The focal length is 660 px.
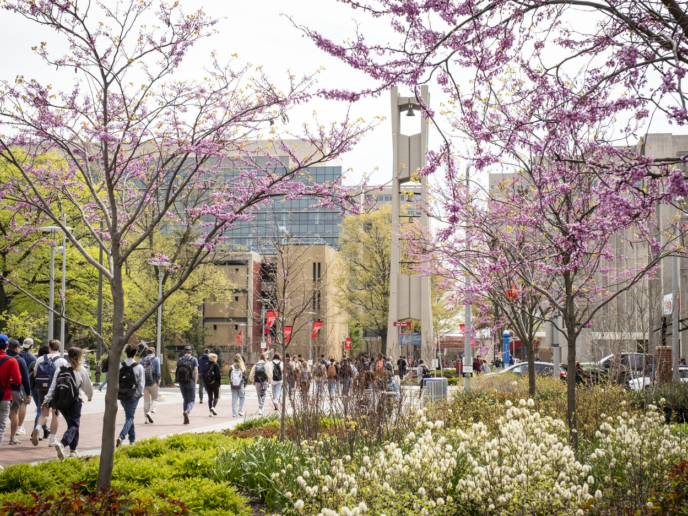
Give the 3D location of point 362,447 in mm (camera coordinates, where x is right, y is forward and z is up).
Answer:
(212, 7698, -2207)

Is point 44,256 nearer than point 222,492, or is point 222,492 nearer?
point 222,492

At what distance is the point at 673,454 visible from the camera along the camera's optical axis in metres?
6.76

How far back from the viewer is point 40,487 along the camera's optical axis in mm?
6915

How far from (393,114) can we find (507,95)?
32.9 m

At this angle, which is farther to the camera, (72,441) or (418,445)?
(72,441)

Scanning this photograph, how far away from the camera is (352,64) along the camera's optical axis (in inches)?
241

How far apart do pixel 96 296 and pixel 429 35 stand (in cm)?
3097

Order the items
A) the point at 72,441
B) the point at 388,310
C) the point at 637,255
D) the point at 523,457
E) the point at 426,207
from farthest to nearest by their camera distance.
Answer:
the point at 388,310 > the point at 637,255 > the point at 426,207 > the point at 72,441 > the point at 523,457

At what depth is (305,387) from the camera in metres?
9.58

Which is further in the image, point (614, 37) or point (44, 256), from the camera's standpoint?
point (44, 256)

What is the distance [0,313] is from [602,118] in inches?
1262

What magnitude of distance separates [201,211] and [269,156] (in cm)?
124

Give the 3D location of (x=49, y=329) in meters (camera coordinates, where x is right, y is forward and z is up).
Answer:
(-11.82, 26.68, -2.86)

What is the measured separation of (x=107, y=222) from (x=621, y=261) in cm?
3613

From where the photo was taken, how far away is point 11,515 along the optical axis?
4.79 m

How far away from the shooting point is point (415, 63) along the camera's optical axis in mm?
5932

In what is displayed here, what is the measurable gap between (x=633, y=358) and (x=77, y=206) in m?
28.0

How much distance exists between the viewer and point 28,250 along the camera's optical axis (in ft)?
100

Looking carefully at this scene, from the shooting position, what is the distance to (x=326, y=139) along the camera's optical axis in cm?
772

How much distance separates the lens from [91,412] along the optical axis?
18531 mm

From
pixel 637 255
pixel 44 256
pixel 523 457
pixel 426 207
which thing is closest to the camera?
pixel 523 457

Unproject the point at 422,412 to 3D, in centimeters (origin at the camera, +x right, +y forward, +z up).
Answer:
(92, 775, -181)
